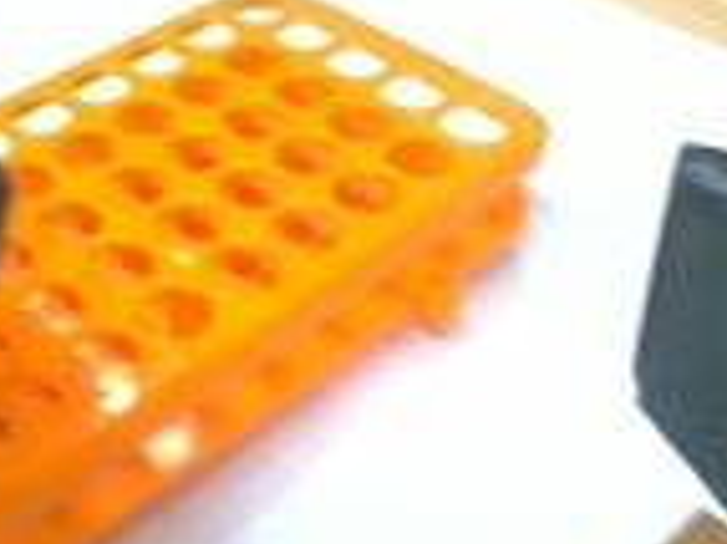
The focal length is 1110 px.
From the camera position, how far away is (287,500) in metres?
0.292

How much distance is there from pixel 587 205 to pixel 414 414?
10.7cm

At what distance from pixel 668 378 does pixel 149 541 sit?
204mm

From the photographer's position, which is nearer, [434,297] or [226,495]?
[226,495]

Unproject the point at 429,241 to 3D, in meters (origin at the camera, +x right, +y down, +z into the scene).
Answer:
(0.016, -0.009, 0.310)

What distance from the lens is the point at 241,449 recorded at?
0.303 meters

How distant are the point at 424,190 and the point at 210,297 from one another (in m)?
0.069

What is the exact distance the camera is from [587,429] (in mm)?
319

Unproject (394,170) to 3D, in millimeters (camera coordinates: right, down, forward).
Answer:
(7, -28, 314)

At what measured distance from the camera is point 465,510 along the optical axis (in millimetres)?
297

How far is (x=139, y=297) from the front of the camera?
272 millimetres

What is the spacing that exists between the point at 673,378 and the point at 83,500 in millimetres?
189

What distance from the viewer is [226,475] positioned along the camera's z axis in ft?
0.971

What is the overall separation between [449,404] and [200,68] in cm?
12.5

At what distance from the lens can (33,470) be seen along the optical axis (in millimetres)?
233

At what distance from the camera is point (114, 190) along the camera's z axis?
0.304 m

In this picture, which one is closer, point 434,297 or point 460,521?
point 460,521

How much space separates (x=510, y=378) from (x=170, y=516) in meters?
0.103

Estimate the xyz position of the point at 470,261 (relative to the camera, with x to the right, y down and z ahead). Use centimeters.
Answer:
(2.9, -0.4, 33.5)

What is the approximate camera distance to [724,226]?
91 mm
